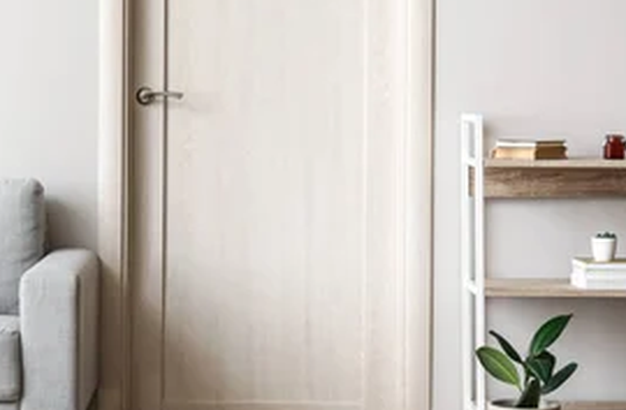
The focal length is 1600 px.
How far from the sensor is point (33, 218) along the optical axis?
4.46m

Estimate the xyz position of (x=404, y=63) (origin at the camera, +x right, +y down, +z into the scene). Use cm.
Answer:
(27, -41, 465)

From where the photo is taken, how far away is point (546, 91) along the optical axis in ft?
15.1

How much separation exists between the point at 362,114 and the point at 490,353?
0.83 meters

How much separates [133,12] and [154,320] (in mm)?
905

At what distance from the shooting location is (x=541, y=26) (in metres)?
4.61

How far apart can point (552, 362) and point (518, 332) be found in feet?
1.19

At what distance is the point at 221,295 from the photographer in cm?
473

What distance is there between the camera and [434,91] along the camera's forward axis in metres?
4.61

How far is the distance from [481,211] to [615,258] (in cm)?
41

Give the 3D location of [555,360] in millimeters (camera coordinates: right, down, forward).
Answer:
(670, 430, 4434)

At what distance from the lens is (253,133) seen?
4702mm

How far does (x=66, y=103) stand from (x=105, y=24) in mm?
256

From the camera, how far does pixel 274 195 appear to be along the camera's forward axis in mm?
4718

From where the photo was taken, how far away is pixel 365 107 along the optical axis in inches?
185

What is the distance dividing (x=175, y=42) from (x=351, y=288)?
89cm

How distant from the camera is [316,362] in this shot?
4738 millimetres

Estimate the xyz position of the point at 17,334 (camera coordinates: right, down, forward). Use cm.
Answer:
(-74, 32, 402)
